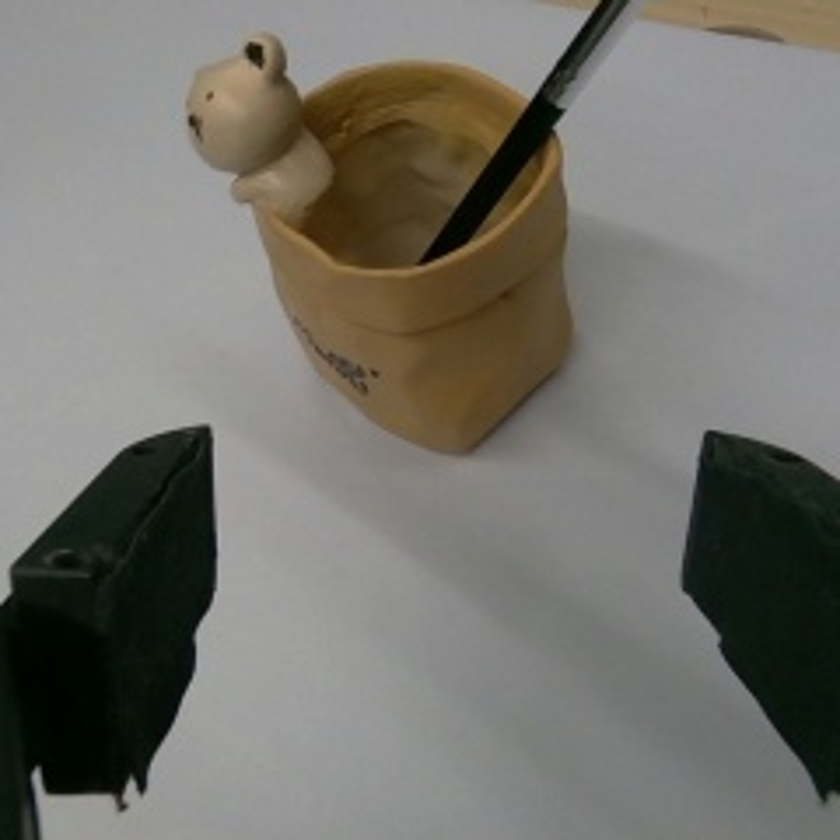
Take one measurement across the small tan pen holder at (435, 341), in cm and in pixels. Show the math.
True size ≈ 9.9 cm
Edges: (406, 64), (418, 441)
Apparent size = √((418 − 406)² + (441 − 64)²) = 377 px
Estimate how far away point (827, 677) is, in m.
0.073
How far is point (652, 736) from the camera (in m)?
0.167
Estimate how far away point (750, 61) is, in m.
0.274
